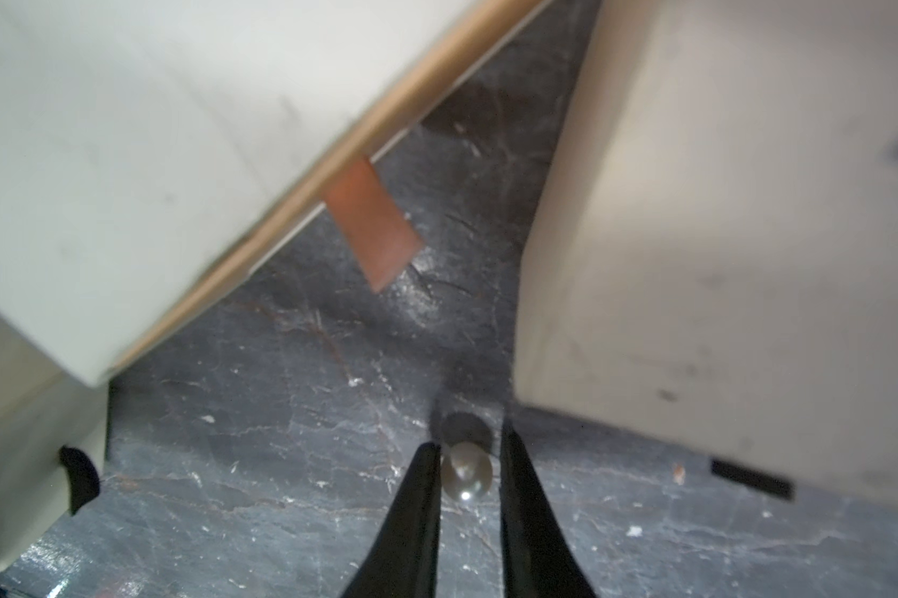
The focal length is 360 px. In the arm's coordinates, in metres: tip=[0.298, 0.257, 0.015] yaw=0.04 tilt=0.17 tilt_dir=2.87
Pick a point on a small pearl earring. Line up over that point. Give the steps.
Small pearl earring: pixel (466, 473)
Going straight down, the gripper lands at: (466, 472)
Gap right in the image ≈ 0.000 m
Gap up in the image ≈ 0.001 m
Image right, in the arm's axes = (cos(yaw), sin(yaw)) = (cos(0.04), sin(0.04)) = (0.999, 0.040)
Image up, in the arm's axes = (-sin(yaw), cos(yaw)) = (-0.040, 0.999)
Move = gap right × image right + gap up × image up = 0.000 × (0.999, 0.040) + 0.001 × (-0.040, 0.999) = (0.000, 0.001) m
Goal = tip + move = (0.298, 0.257) + (0.000, 0.001) = (0.298, 0.258) m
Distance to move = √(0.000² + 0.001²) = 0.001 m
Lined up before the move (within 0.02 m)? 0.001 < 0.02, so yes
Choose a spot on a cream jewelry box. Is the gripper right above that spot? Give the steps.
Cream jewelry box: pixel (126, 123)
Going straight down, the gripper lands at: (466, 472)
Gap right in the image ≈ -0.031 m
Gap up in the image ≈ 0.082 m
Image right, in the arm's axes = (cos(yaw), sin(yaw)) = (cos(0.04), sin(0.04)) = (0.999, 0.040)
Image up, in the arm's axes = (-sin(yaw), cos(yaw)) = (-0.040, 0.999)
Move = gap right × image right + gap up × image up = -0.031 × (0.999, 0.040) + 0.082 × (-0.040, 0.999) = (-0.034, 0.081) m
Goal = tip + move = (0.298, 0.257) + (-0.034, 0.081) = (0.264, 0.338) m
Distance to move = √((-0.034)² + 0.081²) = 0.088 m
Lined up (within 0.02 m)? 0.088 ≥ 0.02, so no
